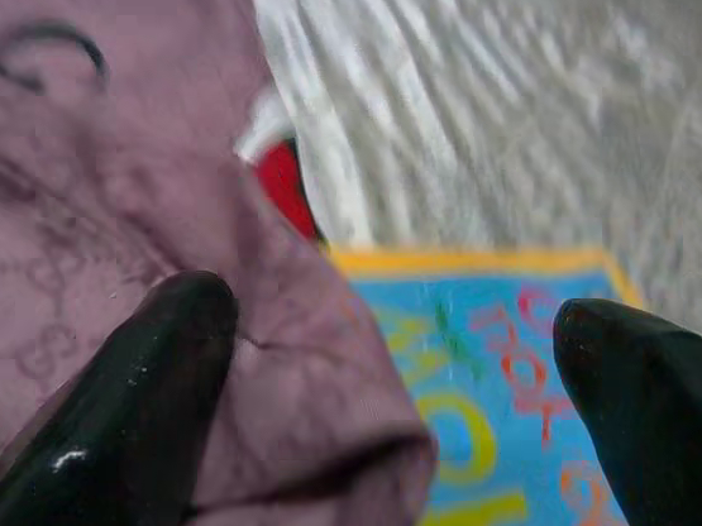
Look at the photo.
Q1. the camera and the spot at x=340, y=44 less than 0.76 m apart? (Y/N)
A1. Y

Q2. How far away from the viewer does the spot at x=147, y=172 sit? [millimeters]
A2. around 151 mm

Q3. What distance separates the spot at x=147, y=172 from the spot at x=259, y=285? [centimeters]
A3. around 5.2 cm

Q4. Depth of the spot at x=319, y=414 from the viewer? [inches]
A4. around 3.7 in

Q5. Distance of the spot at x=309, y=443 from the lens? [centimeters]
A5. around 9.1 cm

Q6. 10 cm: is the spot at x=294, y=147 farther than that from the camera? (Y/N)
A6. Y

